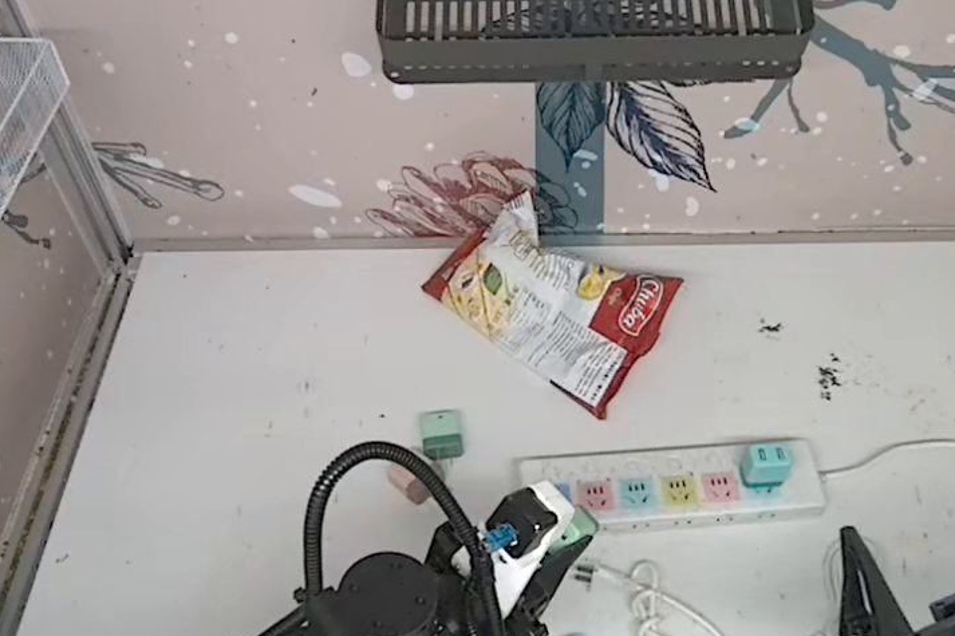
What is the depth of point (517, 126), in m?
1.161
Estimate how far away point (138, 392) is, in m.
1.099
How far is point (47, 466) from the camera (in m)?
1.085
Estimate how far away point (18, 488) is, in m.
1.073
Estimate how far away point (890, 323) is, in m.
1.144
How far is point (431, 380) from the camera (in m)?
1.103
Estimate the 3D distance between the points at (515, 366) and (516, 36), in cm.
36.7
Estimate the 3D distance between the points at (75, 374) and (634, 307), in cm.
67.7
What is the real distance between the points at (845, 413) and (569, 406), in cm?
30.6
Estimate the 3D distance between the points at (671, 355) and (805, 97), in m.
0.339
